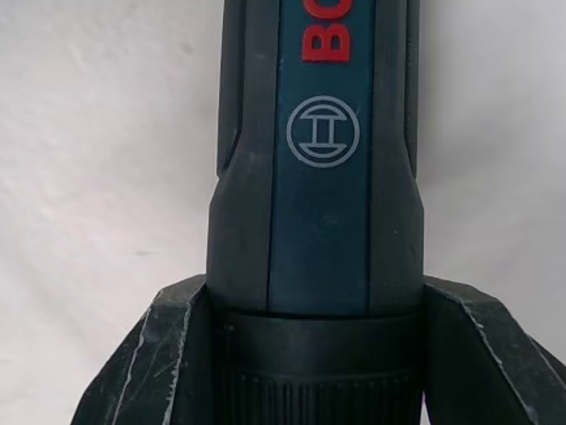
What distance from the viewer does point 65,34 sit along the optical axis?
117 millimetres

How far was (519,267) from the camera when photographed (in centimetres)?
11.6

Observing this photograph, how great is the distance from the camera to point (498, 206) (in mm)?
116

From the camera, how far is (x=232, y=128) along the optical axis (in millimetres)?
80

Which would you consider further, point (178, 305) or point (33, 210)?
point (33, 210)

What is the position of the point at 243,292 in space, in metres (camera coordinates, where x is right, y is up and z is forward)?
(-0.006, -0.012, 0.079)

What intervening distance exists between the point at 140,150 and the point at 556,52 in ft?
0.313

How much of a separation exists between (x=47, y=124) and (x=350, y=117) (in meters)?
0.076

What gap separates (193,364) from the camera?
74 millimetres

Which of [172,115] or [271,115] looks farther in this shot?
[172,115]

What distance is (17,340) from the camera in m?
0.119

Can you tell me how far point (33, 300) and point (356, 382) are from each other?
82mm

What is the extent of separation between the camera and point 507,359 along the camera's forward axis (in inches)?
2.65

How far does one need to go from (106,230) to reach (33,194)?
19mm

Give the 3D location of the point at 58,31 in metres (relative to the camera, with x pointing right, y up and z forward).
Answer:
(-0.051, 0.041, 0.117)

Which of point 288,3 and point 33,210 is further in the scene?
point 33,210

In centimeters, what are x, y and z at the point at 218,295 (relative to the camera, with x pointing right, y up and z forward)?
(-1.0, -1.3, 8.2)

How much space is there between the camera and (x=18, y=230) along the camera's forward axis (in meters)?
0.118

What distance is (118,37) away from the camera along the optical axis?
0.117 m

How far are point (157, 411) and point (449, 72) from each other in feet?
0.306

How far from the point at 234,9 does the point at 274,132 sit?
0.021 meters
